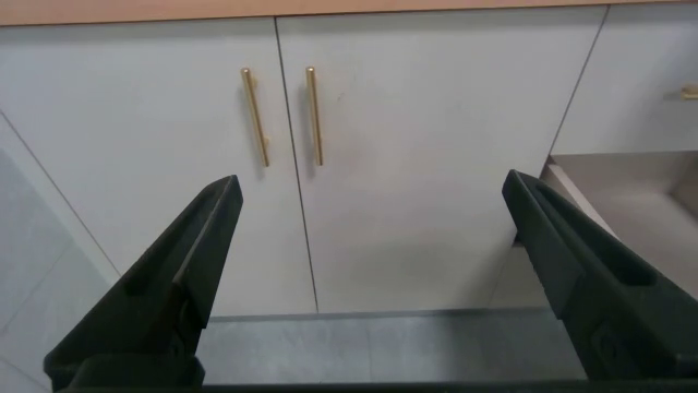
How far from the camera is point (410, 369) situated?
2.655 ft

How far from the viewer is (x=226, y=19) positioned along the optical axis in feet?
1.292

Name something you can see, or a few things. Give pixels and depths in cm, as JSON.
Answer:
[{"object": "cabinet doors", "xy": [296, 163], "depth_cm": 53.0}]

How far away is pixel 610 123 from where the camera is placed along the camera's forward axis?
508mm

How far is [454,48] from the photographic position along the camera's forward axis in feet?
1.396

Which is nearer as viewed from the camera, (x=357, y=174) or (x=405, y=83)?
(x=405, y=83)

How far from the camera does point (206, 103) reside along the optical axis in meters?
0.460

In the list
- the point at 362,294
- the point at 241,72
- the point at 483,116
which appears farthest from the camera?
the point at 362,294

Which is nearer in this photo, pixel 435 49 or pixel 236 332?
pixel 435 49

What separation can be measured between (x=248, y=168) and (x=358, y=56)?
0.755ft

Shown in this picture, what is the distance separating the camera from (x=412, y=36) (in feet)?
1.359

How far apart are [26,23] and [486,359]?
3.263ft

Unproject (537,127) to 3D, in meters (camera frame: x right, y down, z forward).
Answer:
(0.275, -0.105, 0.507)

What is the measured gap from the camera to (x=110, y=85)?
442 millimetres

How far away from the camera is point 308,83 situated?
0.432 m

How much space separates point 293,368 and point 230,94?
2.090ft

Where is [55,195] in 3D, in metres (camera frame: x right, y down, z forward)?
(-0.464, -0.006, 0.558)

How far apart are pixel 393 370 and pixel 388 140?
1.858ft
